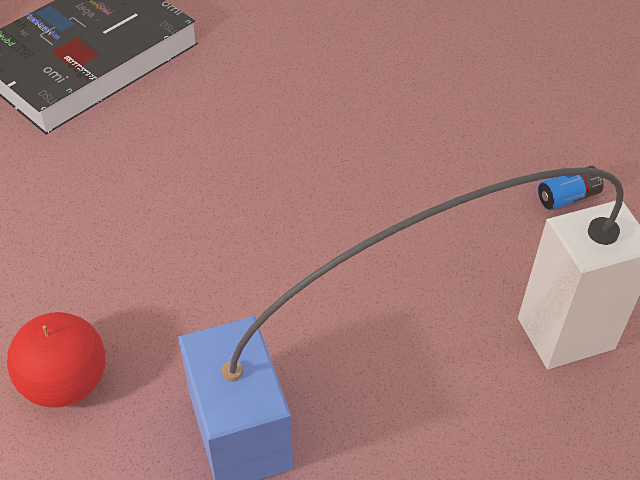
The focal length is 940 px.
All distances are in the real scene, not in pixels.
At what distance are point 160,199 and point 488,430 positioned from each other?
0.34 metres

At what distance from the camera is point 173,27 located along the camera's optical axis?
93.5 centimetres

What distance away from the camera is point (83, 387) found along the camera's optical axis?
2.193 ft

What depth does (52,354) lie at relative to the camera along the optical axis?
2.148 ft

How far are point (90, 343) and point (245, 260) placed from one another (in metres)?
0.16

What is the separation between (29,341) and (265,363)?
0.558 ft

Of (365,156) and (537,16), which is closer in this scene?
(365,156)

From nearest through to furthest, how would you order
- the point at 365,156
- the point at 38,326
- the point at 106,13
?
the point at 38,326 < the point at 365,156 < the point at 106,13

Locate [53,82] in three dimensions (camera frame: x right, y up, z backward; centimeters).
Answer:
(-24.9, 14.7, -88.3)

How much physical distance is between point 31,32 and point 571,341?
59.3cm

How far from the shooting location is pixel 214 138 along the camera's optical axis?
87.8 cm

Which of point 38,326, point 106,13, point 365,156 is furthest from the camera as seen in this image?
point 106,13

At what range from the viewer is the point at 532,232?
0.81 metres

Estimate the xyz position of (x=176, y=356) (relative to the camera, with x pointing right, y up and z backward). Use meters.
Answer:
(-0.110, -0.090, -0.726)

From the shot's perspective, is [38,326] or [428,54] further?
[428,54]

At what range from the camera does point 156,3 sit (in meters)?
0.96

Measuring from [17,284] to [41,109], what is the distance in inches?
7.05

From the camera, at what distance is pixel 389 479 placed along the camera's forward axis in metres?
0.66

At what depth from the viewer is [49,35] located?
92.6 centimetres

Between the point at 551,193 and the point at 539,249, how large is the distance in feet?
0.47

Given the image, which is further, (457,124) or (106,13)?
(106,13)

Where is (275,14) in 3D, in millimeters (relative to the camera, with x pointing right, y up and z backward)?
(-47, 238, -997)

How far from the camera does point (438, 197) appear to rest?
2.731 feet
